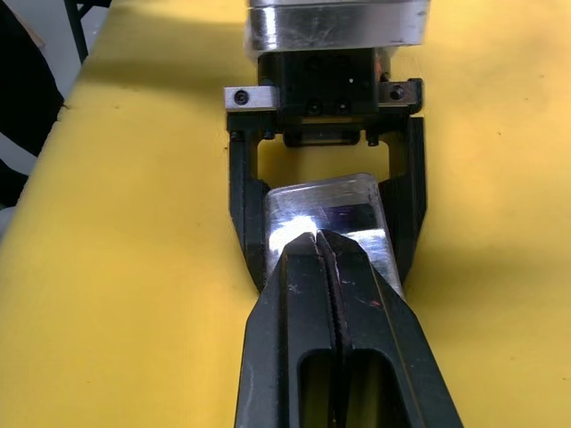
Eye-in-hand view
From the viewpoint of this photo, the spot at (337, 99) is 0.123 m away.
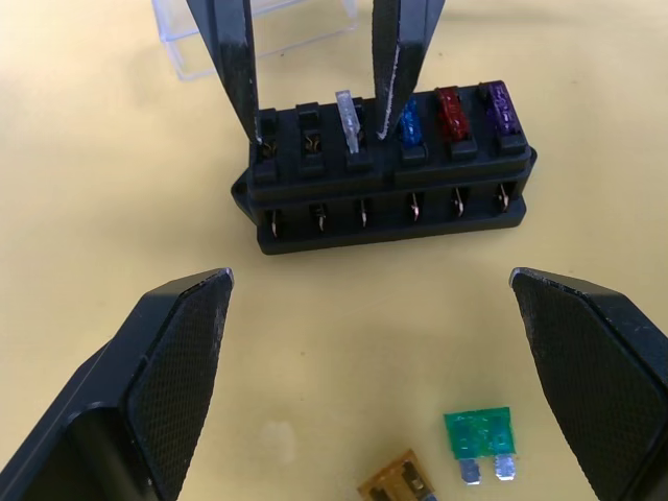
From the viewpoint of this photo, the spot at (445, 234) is 0.146 m away.
